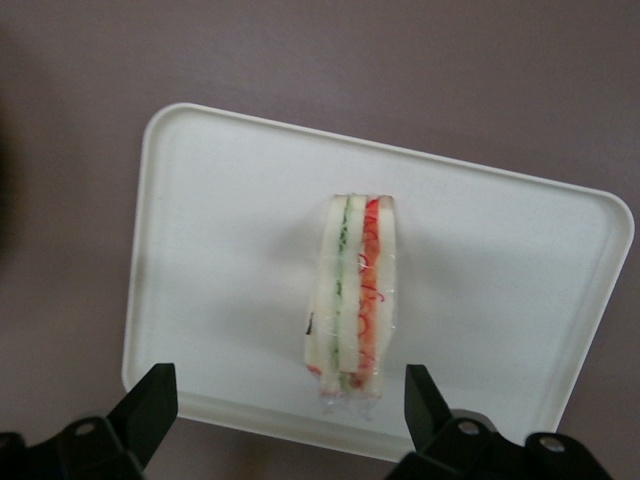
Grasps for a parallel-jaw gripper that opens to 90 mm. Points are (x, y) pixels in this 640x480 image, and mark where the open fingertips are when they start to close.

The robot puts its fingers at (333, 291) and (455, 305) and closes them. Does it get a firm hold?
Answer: No

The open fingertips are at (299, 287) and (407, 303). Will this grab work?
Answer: Yes

